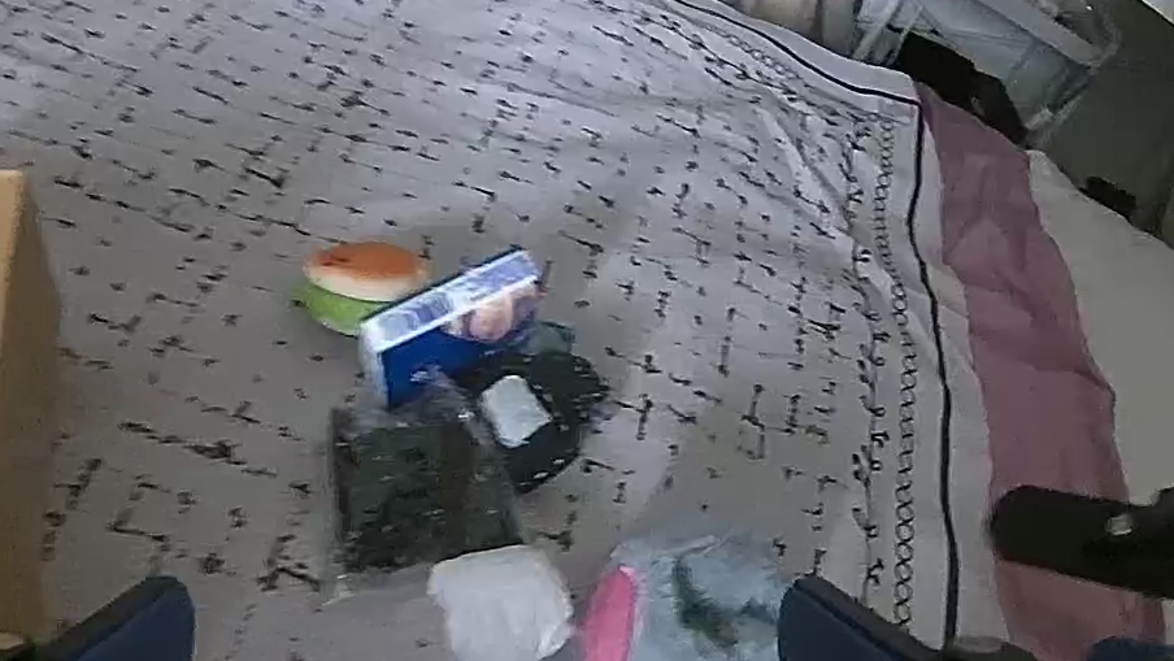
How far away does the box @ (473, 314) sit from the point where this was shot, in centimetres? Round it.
roughly 37 cm
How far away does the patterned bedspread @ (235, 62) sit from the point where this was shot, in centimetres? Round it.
roughly 53 cm
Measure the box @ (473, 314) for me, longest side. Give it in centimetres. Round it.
roughly 7 cm
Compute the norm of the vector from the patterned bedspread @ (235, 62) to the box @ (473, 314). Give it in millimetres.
roughly 270 mm
